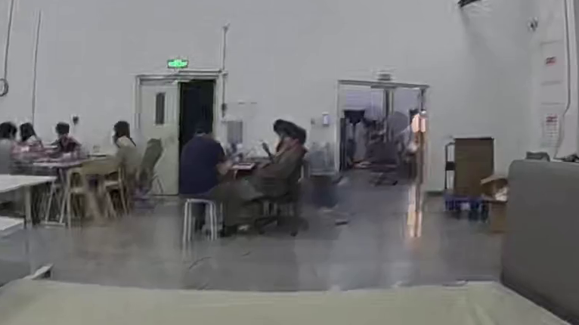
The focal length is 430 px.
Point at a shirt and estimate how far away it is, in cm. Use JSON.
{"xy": [201, 159], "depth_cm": 409.3}
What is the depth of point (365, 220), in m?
5.667
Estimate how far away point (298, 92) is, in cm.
730.4
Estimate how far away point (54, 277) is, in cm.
292.9
